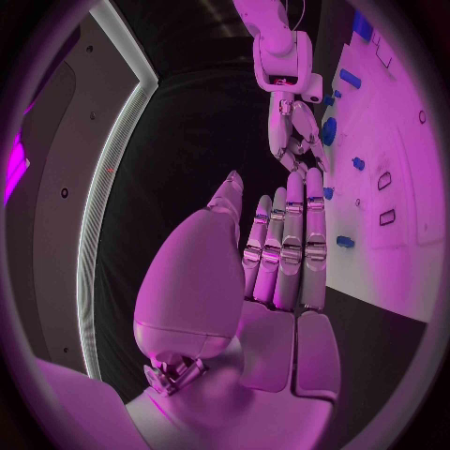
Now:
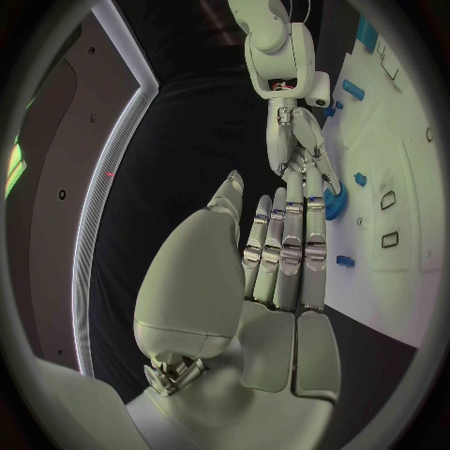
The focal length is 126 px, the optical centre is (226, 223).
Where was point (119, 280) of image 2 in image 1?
[123, 274]
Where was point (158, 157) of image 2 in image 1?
[159, 150]
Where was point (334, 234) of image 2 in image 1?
[333, 216]
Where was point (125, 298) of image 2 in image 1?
[128, 291]
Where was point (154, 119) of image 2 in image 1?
[154, 113]
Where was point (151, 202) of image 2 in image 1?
[153, 195]
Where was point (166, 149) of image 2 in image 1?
[167, 142]
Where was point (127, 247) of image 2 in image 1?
[130, 240]
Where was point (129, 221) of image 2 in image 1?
[132, 215]
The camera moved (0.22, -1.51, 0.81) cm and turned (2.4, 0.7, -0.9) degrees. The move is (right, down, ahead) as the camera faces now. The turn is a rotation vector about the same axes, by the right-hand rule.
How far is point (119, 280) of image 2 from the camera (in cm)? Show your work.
Match in image 1: (123, 274)
Lens distortion: too large to triangulate
Estimated depth ≈ 67.0 cm
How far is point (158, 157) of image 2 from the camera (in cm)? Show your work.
Match in image 1: (159, 150)
Lens distortion: too large to triangulate
Estimated depth ≈ 77.6 cm
